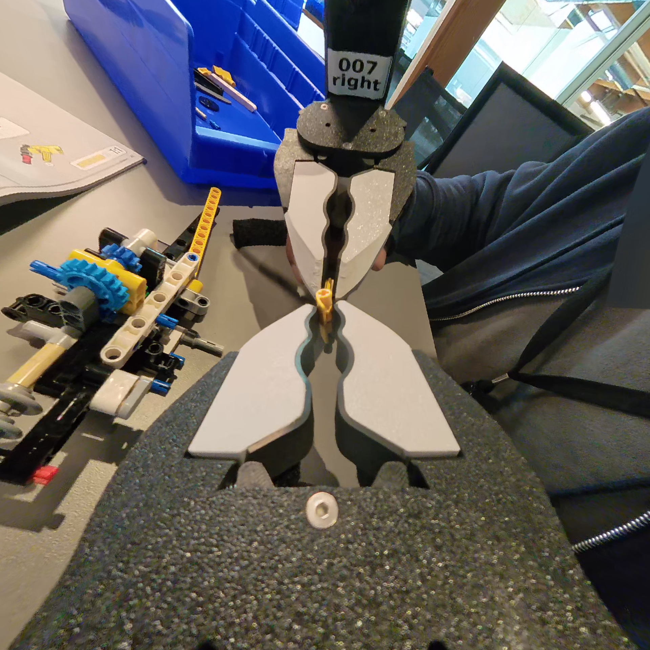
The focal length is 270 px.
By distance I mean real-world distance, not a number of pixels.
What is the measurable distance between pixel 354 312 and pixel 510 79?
2.639 feet

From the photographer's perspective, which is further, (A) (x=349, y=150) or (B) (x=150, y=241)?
(A) (x=349, y=150)

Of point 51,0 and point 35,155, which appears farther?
point 51,0

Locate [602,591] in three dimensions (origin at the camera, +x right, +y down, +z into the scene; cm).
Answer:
(17.2, 16.5, 16.9)

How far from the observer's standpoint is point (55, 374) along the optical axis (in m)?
0.091

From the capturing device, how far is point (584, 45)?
2929 mm

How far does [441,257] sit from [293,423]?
1.213 feet

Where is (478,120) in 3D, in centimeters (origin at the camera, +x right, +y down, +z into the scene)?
(36.5, -48.5, 64.7)

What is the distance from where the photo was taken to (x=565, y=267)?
250 mm

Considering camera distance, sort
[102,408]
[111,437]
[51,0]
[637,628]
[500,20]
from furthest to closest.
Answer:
[500,20], [51,0], [637,628], [111,437], [102,408]

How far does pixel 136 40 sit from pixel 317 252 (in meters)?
0.228

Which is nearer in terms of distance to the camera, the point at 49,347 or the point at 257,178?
the point at 49,347

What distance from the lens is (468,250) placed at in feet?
1.201

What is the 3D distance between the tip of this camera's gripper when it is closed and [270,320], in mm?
71

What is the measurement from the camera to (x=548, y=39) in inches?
128.55

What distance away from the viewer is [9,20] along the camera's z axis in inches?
9.44

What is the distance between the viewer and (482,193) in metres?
0.338

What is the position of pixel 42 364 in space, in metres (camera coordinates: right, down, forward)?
(-0.095, 0.013, 0.092)

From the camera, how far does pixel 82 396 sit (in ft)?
0.303

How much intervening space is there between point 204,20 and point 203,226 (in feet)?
1.238

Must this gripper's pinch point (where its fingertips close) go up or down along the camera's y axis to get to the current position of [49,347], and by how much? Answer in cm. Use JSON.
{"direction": "down", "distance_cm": 1.7}

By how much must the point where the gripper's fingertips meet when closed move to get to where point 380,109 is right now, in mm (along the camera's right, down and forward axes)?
(39, -140, 45)

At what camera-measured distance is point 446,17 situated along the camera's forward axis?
3.806 feet

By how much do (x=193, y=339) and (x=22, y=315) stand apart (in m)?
0.068

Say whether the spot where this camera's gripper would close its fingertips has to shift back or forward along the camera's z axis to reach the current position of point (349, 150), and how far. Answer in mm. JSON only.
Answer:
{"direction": "forward", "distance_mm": 30}

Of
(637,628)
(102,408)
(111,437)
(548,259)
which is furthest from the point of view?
(548,259)
